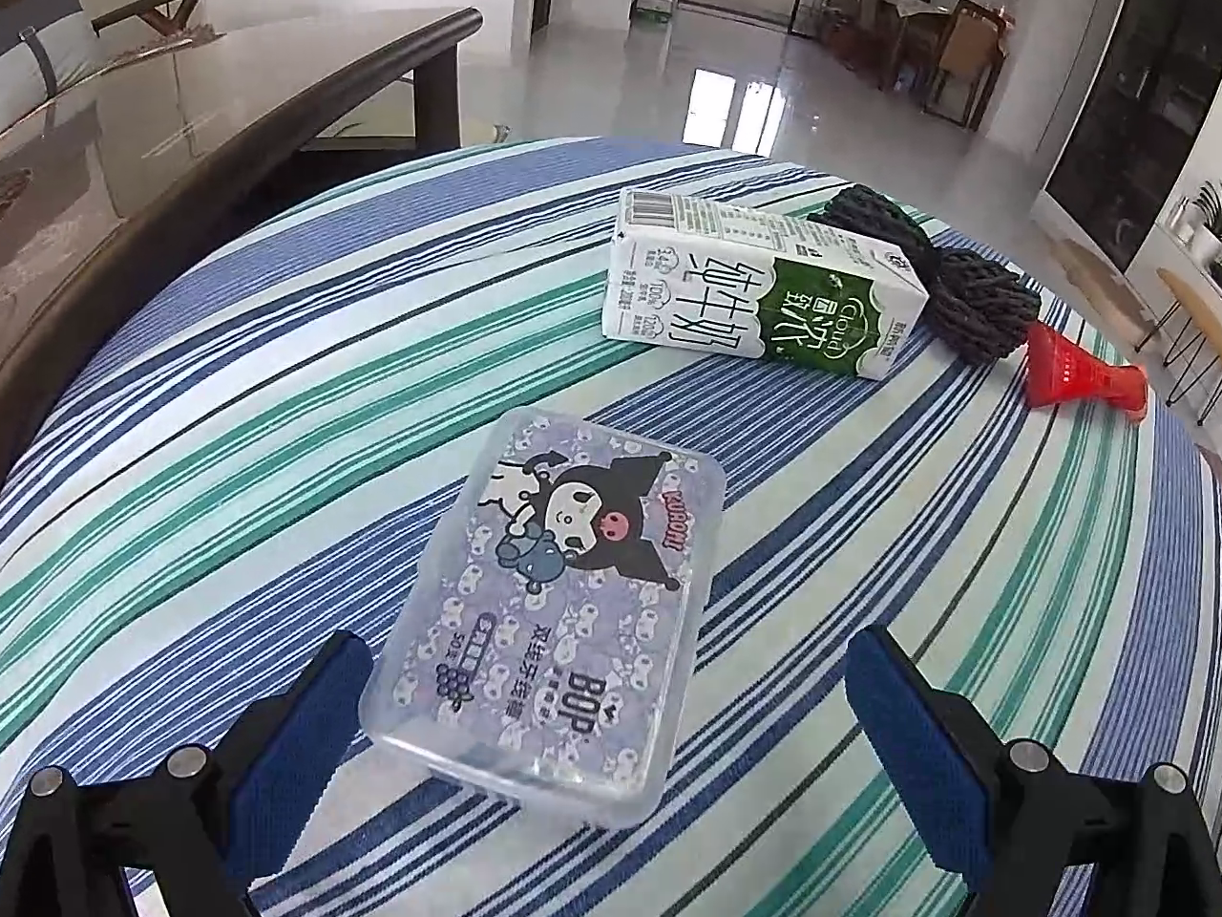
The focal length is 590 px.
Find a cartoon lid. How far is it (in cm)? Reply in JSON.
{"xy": [556, 603], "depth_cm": 11.4}
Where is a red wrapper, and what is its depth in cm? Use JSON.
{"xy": [1081, 383], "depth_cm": 22.4}
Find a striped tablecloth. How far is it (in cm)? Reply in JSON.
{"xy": [250, 469], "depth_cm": 15.7}
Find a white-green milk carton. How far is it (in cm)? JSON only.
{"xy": [756, 297], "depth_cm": 19.6}
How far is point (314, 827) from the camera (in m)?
0.10
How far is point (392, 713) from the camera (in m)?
0.10
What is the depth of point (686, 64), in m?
2.42
